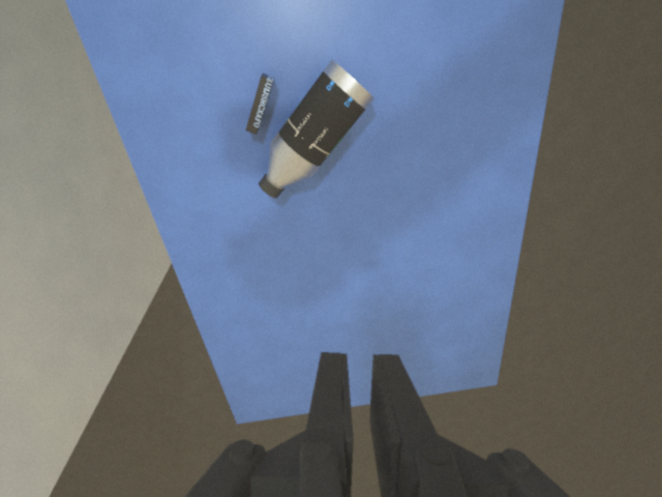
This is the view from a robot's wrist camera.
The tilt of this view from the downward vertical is 31 deg.
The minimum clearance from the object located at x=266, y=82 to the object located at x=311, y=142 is 1.8 cm.
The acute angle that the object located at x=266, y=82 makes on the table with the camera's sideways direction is 68 deg.
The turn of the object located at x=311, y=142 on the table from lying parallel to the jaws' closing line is 52 deg.
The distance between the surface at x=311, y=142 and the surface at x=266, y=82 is 8.1 cm.
